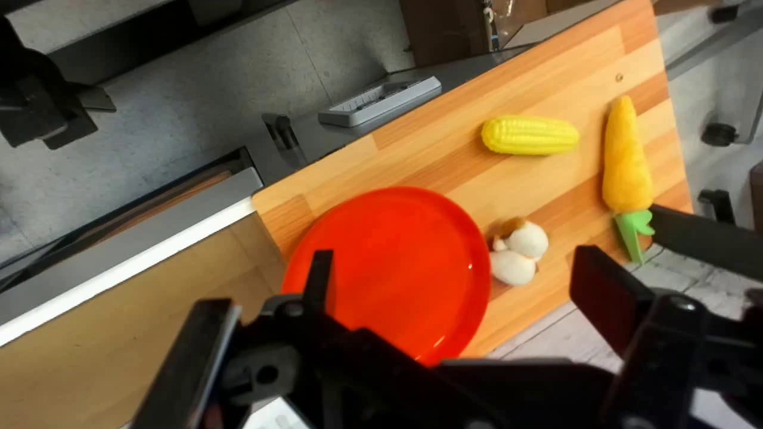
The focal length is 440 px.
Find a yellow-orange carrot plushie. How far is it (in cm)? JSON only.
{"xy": [626, 161], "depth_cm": 39.6}
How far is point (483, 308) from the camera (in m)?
0.391
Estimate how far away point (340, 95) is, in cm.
89.6
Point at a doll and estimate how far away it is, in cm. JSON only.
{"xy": [518, 253], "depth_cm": 37.7}
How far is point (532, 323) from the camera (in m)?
0.436
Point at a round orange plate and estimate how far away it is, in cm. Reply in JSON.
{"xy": [393, 257], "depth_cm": 36.9}
